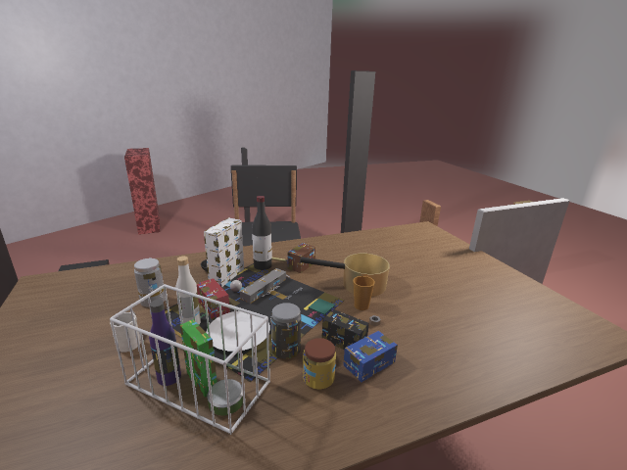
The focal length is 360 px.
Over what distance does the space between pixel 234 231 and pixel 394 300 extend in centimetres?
64.3

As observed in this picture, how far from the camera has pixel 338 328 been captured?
3.436 ft

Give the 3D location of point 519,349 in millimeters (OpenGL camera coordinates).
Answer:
(621, -343, -1088)

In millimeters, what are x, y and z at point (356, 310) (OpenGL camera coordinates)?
(146, -261, -1243)

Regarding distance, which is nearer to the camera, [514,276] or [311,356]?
[311,356]

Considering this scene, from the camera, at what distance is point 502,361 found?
103.7 centimetres

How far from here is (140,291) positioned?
120.0 centimetres

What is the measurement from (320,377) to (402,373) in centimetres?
23.8

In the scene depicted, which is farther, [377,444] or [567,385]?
[567,385]

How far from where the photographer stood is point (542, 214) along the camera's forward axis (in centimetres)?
177.7

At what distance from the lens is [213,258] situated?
131.6 cm

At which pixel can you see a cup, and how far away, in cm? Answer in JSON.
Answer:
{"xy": [362, 292], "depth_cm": 120.7}

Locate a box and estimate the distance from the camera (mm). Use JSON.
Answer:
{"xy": [296, 256], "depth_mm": 1449}

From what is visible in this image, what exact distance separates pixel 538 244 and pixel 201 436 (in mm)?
1800

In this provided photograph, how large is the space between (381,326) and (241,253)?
0.616 metres

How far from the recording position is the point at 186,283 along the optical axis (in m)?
1.075

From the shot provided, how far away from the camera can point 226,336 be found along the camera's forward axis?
1095mm

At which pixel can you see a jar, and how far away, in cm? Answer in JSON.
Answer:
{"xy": [318, 363], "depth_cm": 89.0}

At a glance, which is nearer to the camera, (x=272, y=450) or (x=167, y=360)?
(x=272, y=450)

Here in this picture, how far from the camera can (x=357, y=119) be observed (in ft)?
8.668
